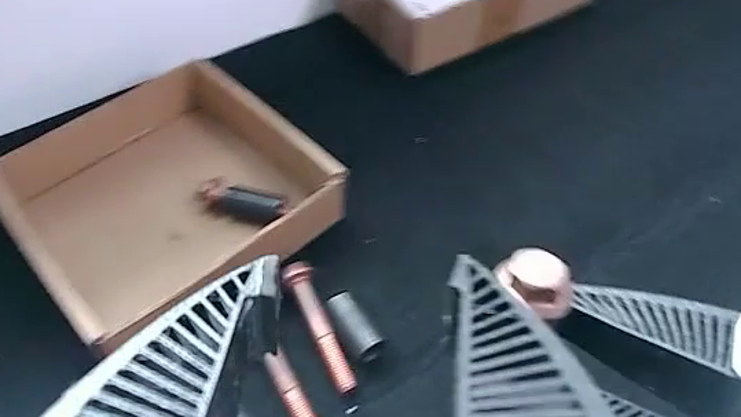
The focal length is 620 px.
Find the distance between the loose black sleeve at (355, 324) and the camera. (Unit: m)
Approximately 0.318 m.
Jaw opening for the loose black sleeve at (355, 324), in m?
Approximately 0.018 m.
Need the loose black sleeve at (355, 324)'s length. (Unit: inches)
Approximately 1.5 in.
